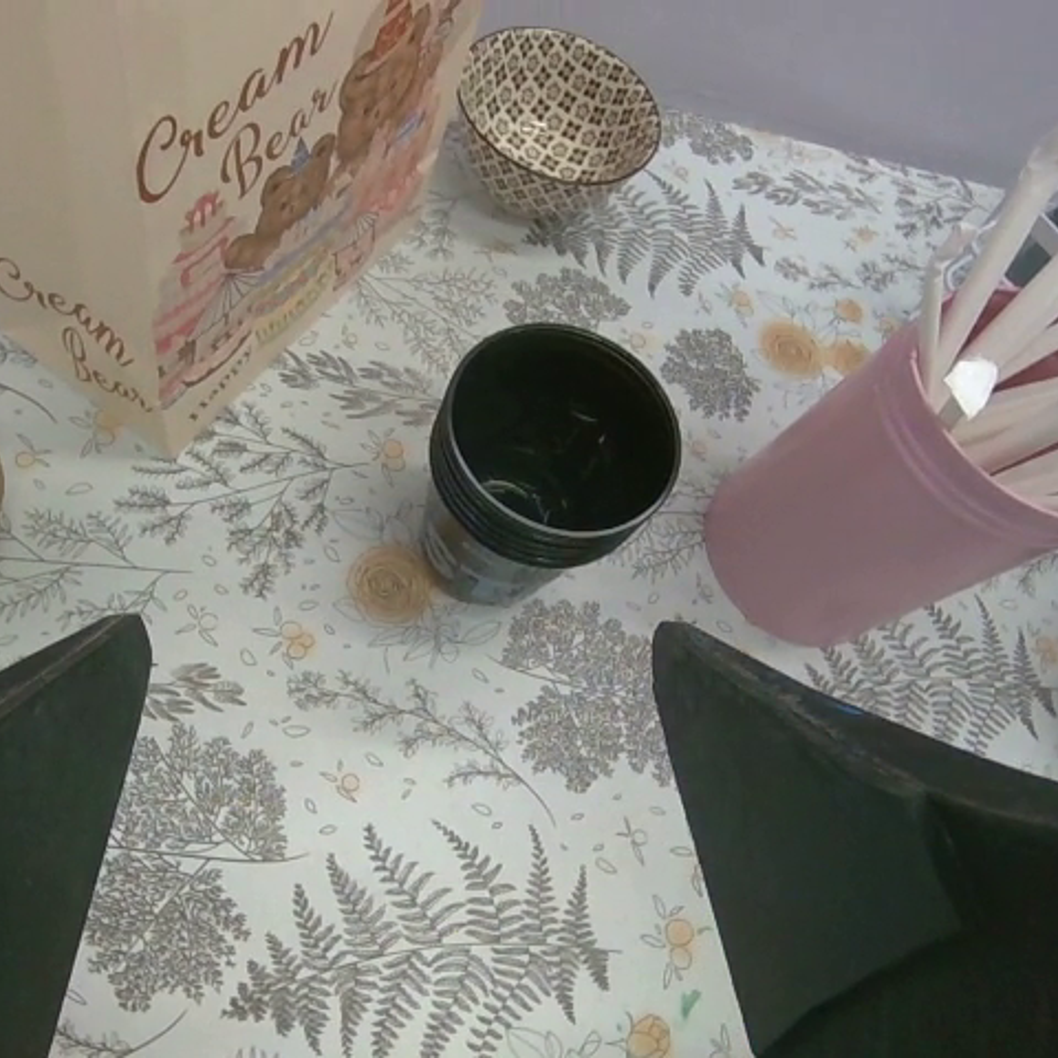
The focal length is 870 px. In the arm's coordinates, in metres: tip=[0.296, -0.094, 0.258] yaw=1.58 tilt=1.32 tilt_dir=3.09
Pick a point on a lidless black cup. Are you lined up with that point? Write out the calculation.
Lidless black cup: pixel (558, 441)
Spot straight below the gripper: (282, 816)
Error right in the picture ≈ 0.100 m
Error up in the picture ≈ 0.146 m
Picture right, in the arm's axes = (cos(yaw), sin(yaw)) = (cos(1.58), sin(1.58)) = (-0.009, 1.000)
Picture up, in the arm's axes = (-sin(yaw), cos(yaw)) = (-1.000, -0.009)
Move = error right × picture right + error up × picture up = 0.100 × (-0.009, 1.000) + 0.146 × (-1.000, -0.009) = (-0.147, 0.099) m
Goal = tip + move = (0.296, -0.094) + (-0.147, 0.099) = (0.149, 0.005) m
Length of the move = √((-0.147)² + 0.099²) = 0.177 m
Lined up (within 0.02 m)? 0.177 ≥ 0.02, so no
